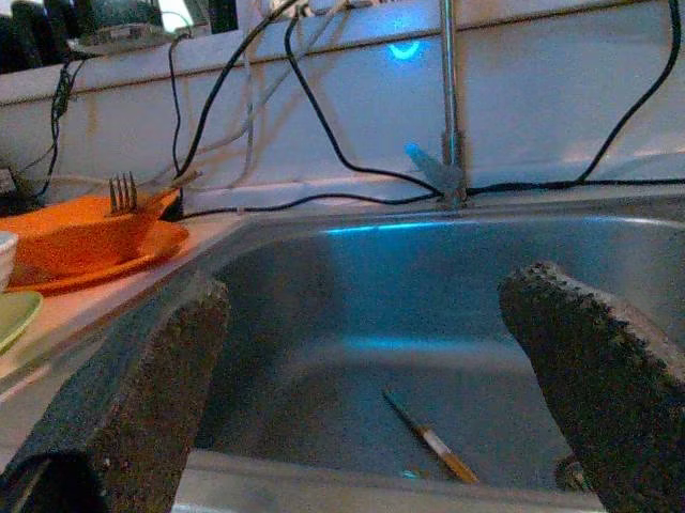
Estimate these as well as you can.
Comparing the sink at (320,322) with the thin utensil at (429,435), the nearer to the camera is the thin utensil.
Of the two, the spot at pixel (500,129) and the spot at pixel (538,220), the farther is the spot at pixel (500,129).
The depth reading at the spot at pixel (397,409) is 44.1 cm.
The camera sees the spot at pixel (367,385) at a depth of 47.6 cm.
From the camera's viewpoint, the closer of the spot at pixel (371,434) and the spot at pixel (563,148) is the spot at pixel (371,434).
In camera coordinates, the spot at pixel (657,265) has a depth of 38.5 cm.
